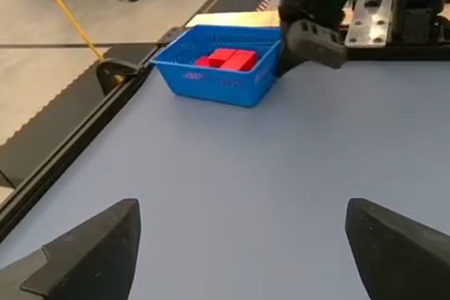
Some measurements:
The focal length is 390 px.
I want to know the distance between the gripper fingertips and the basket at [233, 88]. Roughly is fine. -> 37 centimeters
